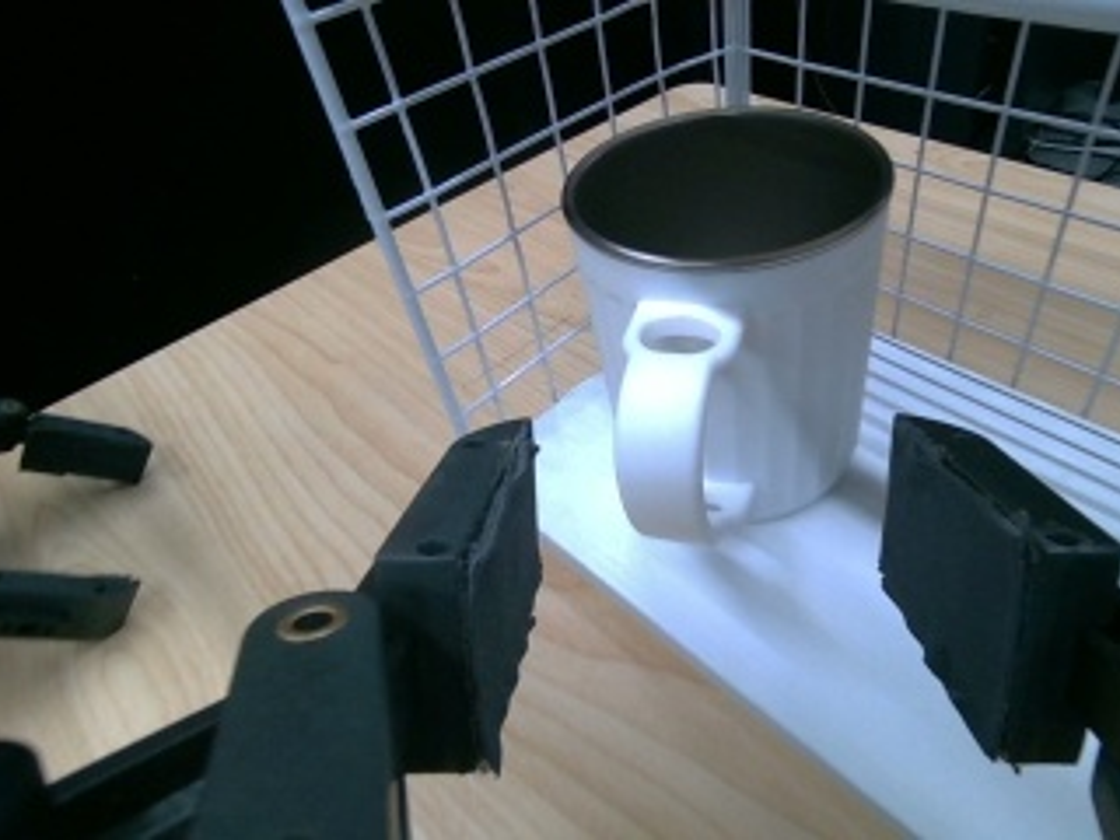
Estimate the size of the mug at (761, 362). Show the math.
Physical size ≈ 12.8 cm
Endpoints: (712, 109), (790, 511)
Size in the image = √((790 − 712)² + (511 − 109)²) = 409 px
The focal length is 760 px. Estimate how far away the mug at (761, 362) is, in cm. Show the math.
Distance from the camera = focal length × physical size ÷ size in the image = 760 × 12.8 ÷ 409 = 23.8 cm
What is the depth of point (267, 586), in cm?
26.7
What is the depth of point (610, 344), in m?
0.21
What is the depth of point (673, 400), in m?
0.16
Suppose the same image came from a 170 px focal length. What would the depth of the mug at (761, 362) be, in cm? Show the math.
Distance from the camera = focal length × physical size ÷ size in the image = 170 × 12.8 ÷ 409 = 5.3 cm
